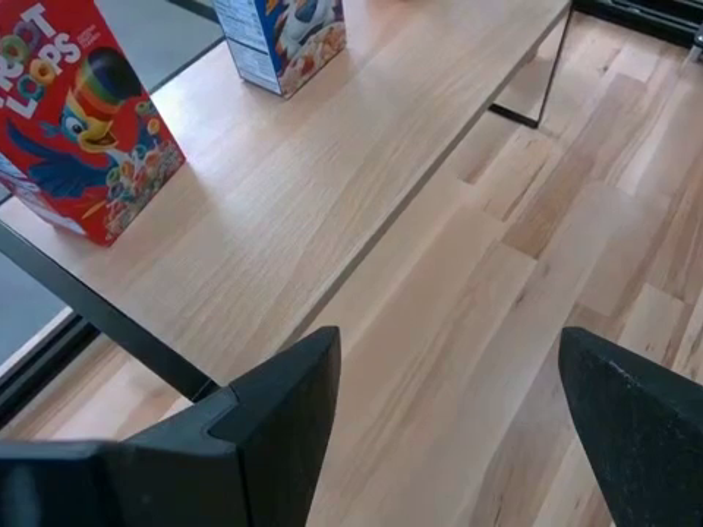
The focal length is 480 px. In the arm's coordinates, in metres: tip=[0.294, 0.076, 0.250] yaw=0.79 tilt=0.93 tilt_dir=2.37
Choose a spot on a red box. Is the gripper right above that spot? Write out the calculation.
Red box: at (50, 116)
Spot straight below the gripper: (434, 503)
Error right in the picture: about -0.171 m
Error up in the picture: about 0.124 m
Picture right, in the arm's axes = (cos(yaw), sin(yaw)) = (cos(0.79), sin(0.79)) = (0.704, 0.710)
Picture up, in the arm's axes = (-sin(yaw), cos(yaw)) = (-0.710, 0.704)
Move = error right * picture right + error up * picture up = -0.171 * (0.704, 0.710) + 0.124 * (-0.710, 0.704) = (-0.208, -0.034) m
New position = tip + move = (0.294, 0.076) + (-0.208, -0.034) = (0.086, 0.042) m
Distance to move = sqrt((-0.208)^2 + (-0.034)^2) = 0.211 m
Lined up (within 0.02 m)? 0.211 >= 0.02, so no
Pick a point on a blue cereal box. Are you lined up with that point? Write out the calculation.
Blue cereal box: at (284, 34)
Spot straight below the gripper: (434, 503)
Error right in the picture: about -0.091 m
Error up in the picture: about 0.232 m
Picture right, in the arm's axes = (cos(yaw), sin(yaw)) = (cos(0.79), sin(0.79)) = (0.704, 0.710)
Picture up, in the arm's axes = (-sin(yaw), cos(yaw)) = (-0.710, 0.704)
Move = error right * picture right + error up * picture up = -0.091 * (0.704, 0.710) + 0.232 * (-0.710, 0.704) = (-0.229, 0.099) m
New position = tip + move = (0.294, 0.076) + (-0.229, 0.099) = (0.065, 0.175) m
Distance to move = sqrt((-0.229)^2 + 0.099^2) = 0.249 m
Lined up (within 0.02 m)? 0.249 >= 0.02, so no
